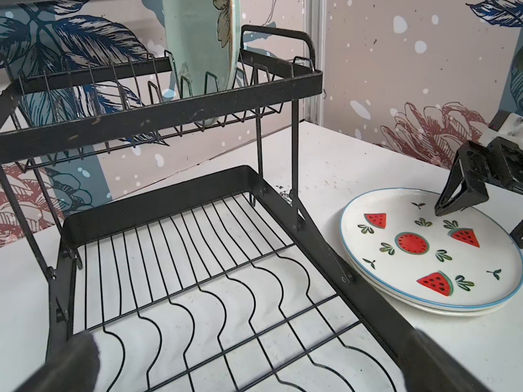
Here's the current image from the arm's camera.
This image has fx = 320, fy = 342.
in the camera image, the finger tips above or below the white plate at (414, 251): below
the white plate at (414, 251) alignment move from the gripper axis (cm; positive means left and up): [-21.9, -18.7]
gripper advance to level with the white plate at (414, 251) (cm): 25.0
